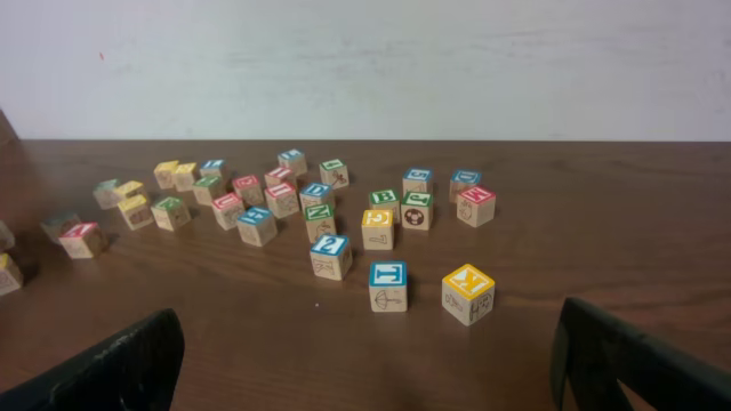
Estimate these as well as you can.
Prompt: How much further along its pointing direction must the tool tip go to reach the level of the yellow block @ <468, 280>, in cm? Round it.
Response: 17

Prompt: How much further along its pointing direction must the tool tip go to reach the level of the blue-edged cube @ <257, 223>, in cm? Round it.
Response: 28

Prompt: How much further along its pointing direction must the tool tip go to reach the level of the blue-faced cube @ <386, 283>, in cm? Round it.
Response: 17

Prompt: State the lateral offset of the blue-edged cube @ <257, 223> with respect to the gripper tips. Give it in cm. Round it.
Response: left 11

Prompt: Is the blue-faced cube @ <386, 283> left or right of the gripper, and by how much, in cm? Round it.
Response: right 2

Prompt: Check: the yellow block @ <468, 280> lies to the left of the end effector? Write 1 for yes and 0 for no.
Response: 0

